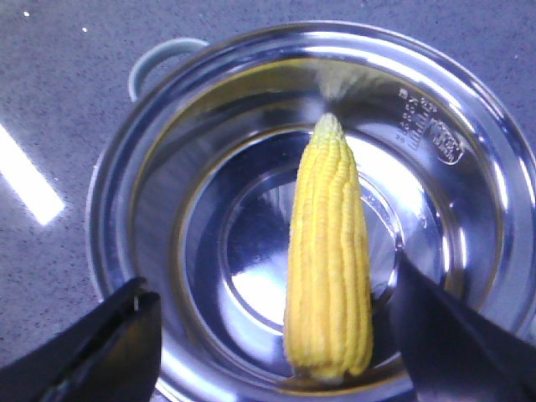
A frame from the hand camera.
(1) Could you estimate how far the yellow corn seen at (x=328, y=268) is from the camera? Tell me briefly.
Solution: In camera coordinates, the yellow corn seen at (x=328, y=268) has a depth of 9.1 inches.
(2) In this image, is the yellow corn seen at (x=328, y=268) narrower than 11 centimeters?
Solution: Yes
